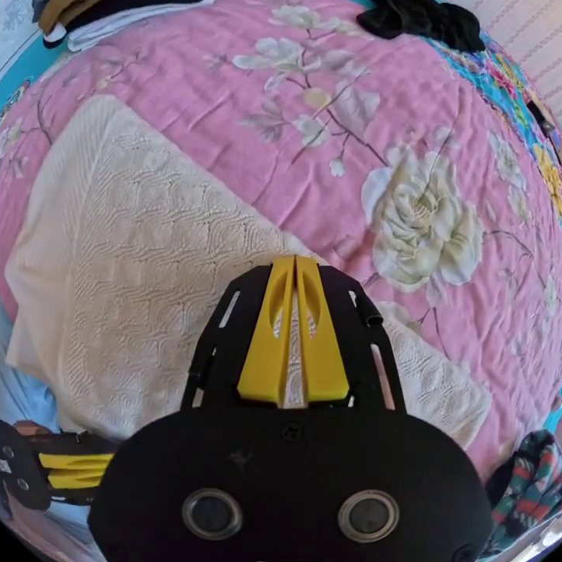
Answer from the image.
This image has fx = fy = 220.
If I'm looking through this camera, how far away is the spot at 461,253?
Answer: 186 millimetres.
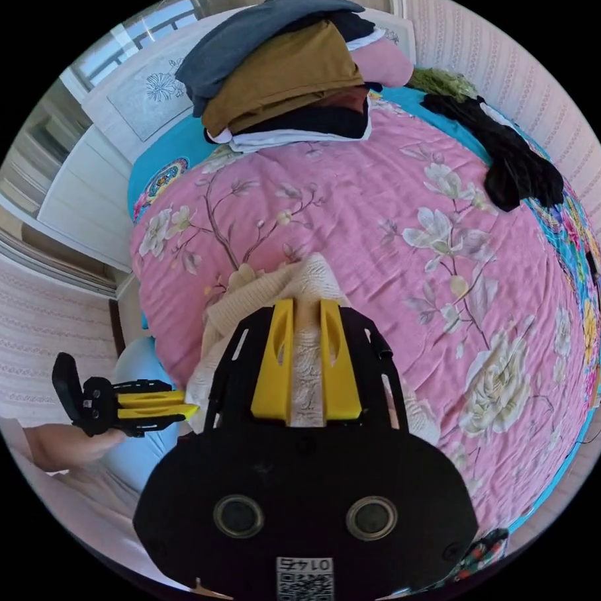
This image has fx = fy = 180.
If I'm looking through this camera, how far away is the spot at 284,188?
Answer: 264 millimetres.
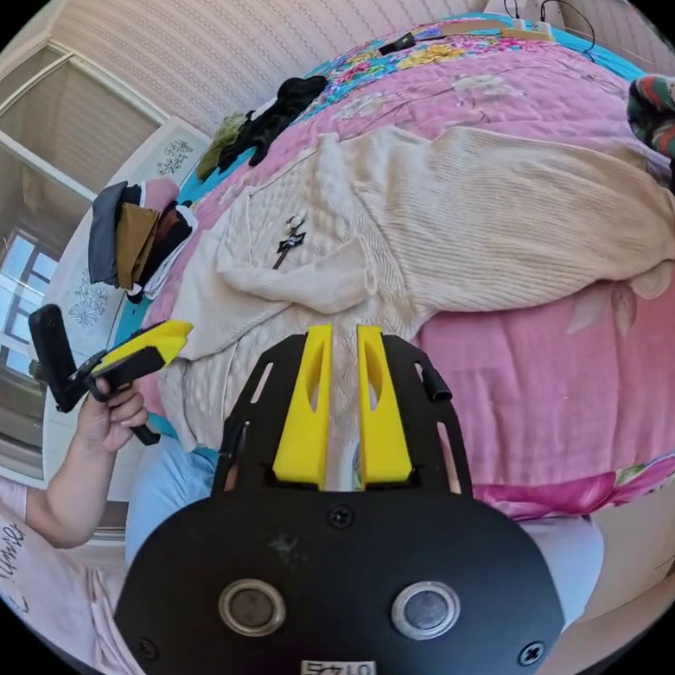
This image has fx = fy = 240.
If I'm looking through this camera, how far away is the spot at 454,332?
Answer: 167 millimetres.
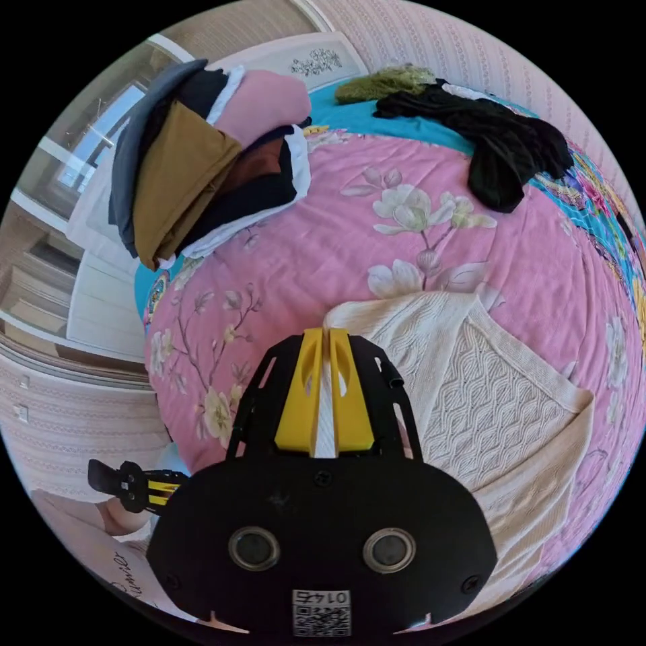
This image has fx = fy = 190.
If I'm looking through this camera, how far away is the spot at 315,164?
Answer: 284 millimetres.
